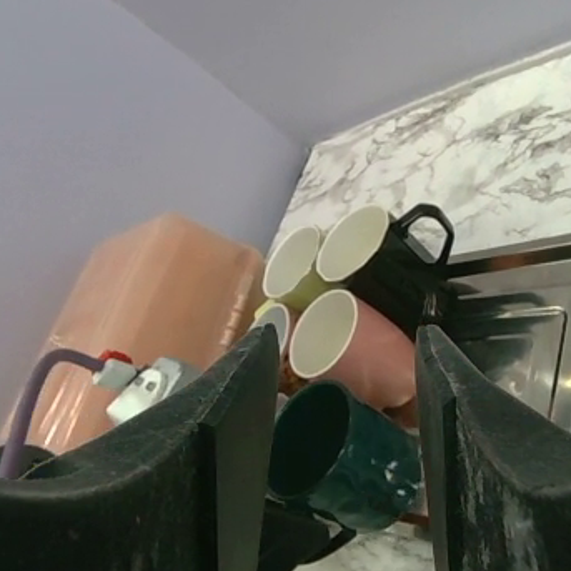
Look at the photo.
To lose sight of the handle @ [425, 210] as quickly as possible by panning, which way should the camera go, right or left?
Answer: left
If the gripper and the handle were listed in the camera's left-to-right order, would the handle come first?
Answer: no
If this photo were rotated 360 degrees, which side would the tray @ [548, 318] be on, right or left?
Answer: right
Would the tray @ [548, 318] be cut away before the middle if you cropped the photo bit by bit from its left side?
Answer: no
